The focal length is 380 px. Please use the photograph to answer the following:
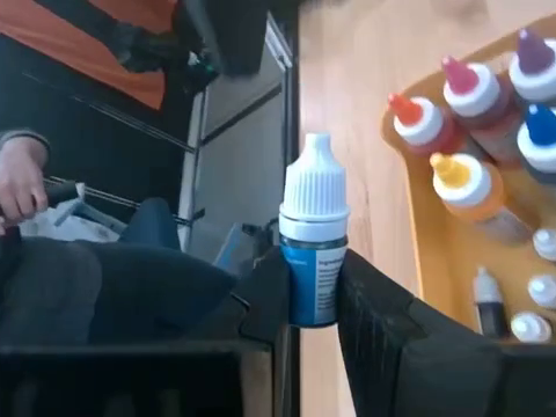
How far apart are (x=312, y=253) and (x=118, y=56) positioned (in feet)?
2.390

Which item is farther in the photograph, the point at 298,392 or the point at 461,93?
the point at 298,392

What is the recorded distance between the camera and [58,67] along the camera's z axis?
251.0cm

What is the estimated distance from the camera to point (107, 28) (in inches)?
25.38

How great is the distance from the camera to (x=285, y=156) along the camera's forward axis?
492 millimetres

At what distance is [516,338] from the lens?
0.240 metres

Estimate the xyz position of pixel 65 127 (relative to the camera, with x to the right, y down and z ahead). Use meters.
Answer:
(-1.444, -0.547, 2.543)

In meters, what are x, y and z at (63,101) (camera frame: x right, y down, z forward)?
(-1.452, -0.725, 2.529)

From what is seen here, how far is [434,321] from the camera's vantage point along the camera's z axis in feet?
0.215

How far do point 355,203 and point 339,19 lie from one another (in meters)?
0.272

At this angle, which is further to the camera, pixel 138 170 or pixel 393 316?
pixel 138 170

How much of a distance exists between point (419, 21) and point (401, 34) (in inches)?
0.88

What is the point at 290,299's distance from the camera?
0.311 ft

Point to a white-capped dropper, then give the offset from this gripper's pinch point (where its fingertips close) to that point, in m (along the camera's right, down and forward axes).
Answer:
(313, 246), offset (-0.002, -0.009, -0.017)

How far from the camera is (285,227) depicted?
0.096 metres

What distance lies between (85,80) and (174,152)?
783 millimetres

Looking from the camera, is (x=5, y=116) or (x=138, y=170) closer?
(x=5, y=116)

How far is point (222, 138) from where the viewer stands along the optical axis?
248.7 centimetres
